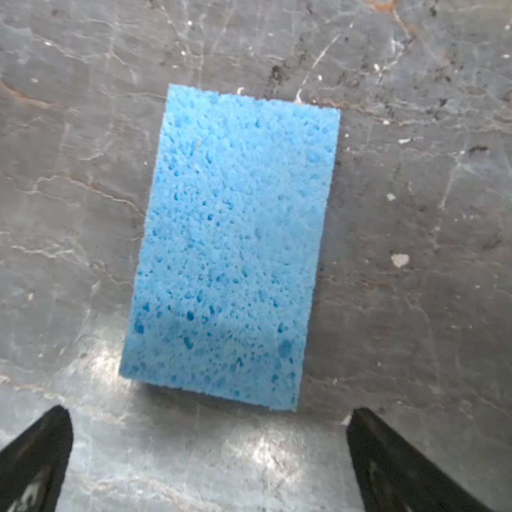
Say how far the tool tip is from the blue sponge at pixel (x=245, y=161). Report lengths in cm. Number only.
9

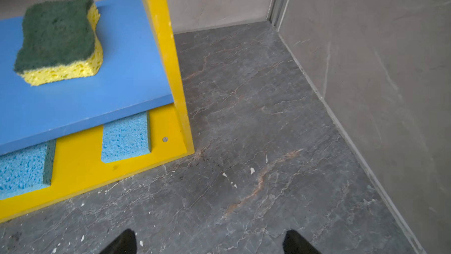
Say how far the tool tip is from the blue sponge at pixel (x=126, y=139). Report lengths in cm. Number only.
24

